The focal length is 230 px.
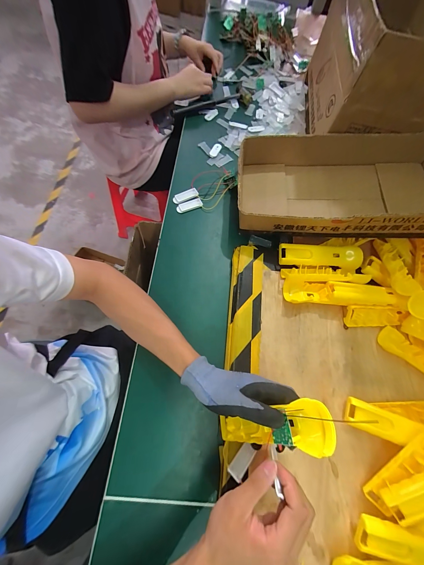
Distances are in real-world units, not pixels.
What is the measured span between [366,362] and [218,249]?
1.143 ft

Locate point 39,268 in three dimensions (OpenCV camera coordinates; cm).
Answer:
(-21.0, -1.7, 27.7)

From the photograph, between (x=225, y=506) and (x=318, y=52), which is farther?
(x=318, y=52)

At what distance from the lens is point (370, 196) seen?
1.649ft

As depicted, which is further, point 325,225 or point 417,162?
point 417,162

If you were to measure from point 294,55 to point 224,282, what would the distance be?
3.026 feet

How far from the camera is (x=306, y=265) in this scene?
0.456m

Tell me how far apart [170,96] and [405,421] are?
83.9 centimetres

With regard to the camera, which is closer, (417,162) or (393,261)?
(393,261)

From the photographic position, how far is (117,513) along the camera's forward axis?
31.0 centimetres

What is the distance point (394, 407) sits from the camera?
0.381m

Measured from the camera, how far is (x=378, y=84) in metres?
0.430

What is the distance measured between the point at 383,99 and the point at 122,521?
83.9 cm

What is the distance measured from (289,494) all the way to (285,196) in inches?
20.49

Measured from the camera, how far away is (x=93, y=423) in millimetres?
421

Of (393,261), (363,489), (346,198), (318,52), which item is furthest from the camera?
(318,52)

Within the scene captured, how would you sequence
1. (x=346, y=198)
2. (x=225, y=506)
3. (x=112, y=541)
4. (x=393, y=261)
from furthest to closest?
1. (x=346, y=198)
2. (x=393, y=261)
3. (x=112, y=541)
4. (x=225, y=506)

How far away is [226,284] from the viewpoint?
17.79 inches

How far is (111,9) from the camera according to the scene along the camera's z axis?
47.6cm

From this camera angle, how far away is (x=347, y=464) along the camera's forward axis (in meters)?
0.353

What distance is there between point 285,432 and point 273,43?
1.127 m

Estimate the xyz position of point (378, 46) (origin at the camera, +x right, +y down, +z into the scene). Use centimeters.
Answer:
(28.1, -39.8, 38.4)

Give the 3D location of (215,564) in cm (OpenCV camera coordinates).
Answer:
(0.3, 28.3, 22.9)
